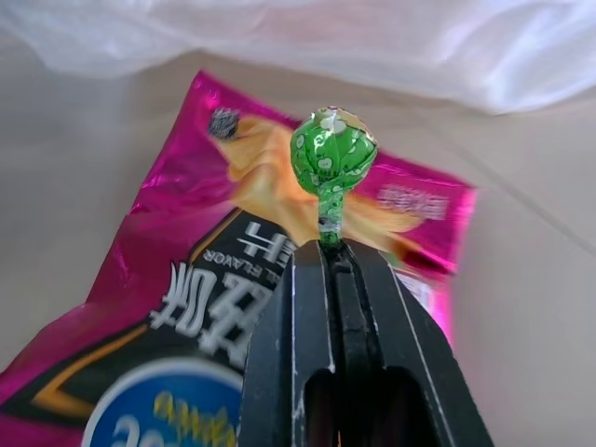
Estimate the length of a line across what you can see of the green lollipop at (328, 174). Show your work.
Real size ≈ 1.8 cm
Opposite edges: (291, 159), (355, 186)
Size in the image = √((355 − 291)² + (186 − 159)²) = 69 px
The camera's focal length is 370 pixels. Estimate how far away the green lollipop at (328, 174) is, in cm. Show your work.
Distance = focal length × real size / size in the image = 370 × 1.8 / 69 = 9.7 cm
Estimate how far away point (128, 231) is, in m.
0.11
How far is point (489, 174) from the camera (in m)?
0.16
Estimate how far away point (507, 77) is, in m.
0.19
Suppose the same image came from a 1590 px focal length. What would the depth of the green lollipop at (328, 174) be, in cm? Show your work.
Distance = focal length × real size / size in the image = 1590 × 1.8 / 69 = 41.5 cm
